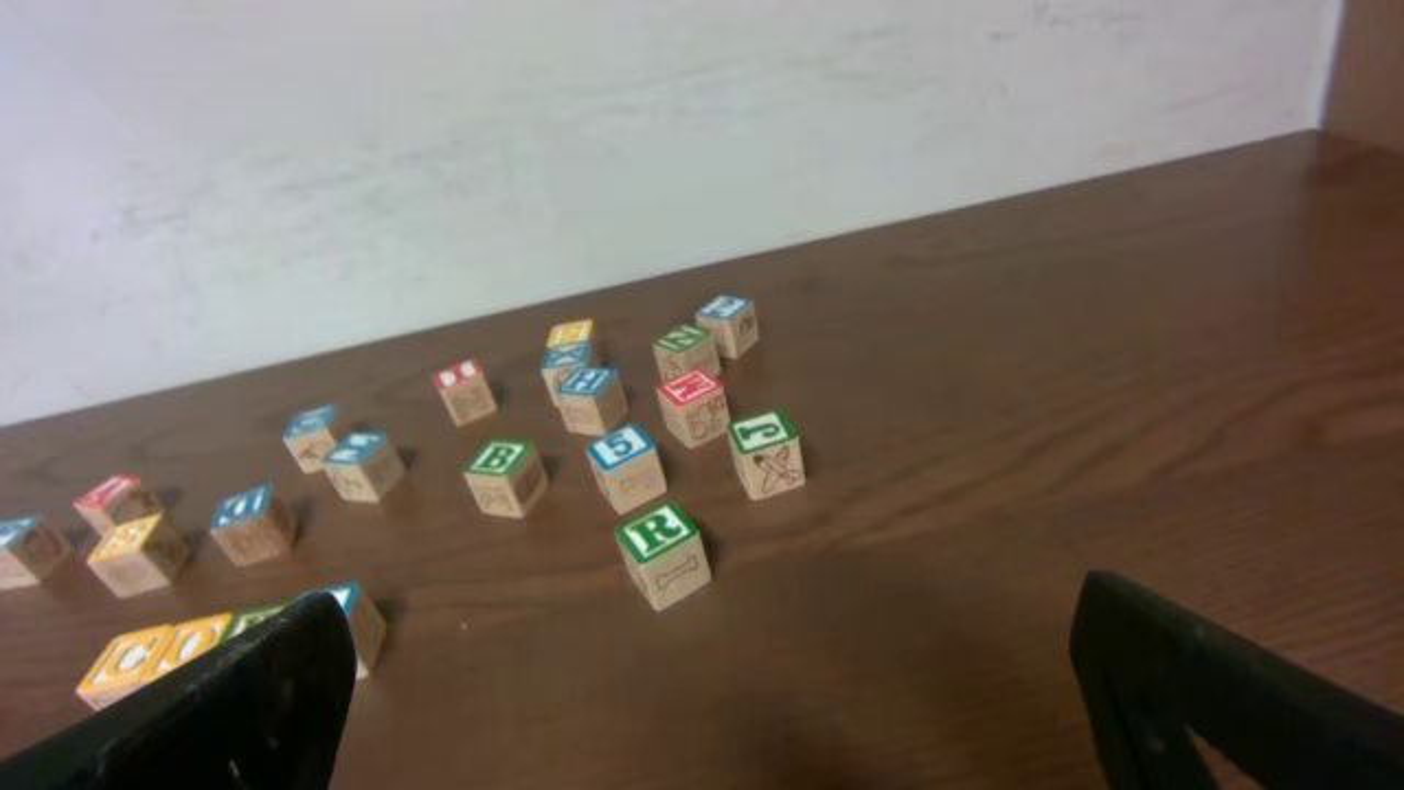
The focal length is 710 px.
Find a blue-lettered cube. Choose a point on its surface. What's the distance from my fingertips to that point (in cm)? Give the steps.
Where the fingertips would meet: pixel (693, 653), depth ≈ 9.5 cm
Blue-lettered cube: pixel (251, 525), depth ≈ 38.9 cm
Forward = object depth − fingertip depth = 38.9 − 9.5 = 29.4 cm
Right of the fingertips ≈ -24.4 cm
Down from the fingertips ≈ 3.9 cm
Straight-line distance = √(forward² + right² + down²) = √(29.4² + (-24.4)² + 3.9²) = 38.4 cm
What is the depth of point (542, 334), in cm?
57.2
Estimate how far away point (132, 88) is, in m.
0.514
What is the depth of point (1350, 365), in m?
0.352
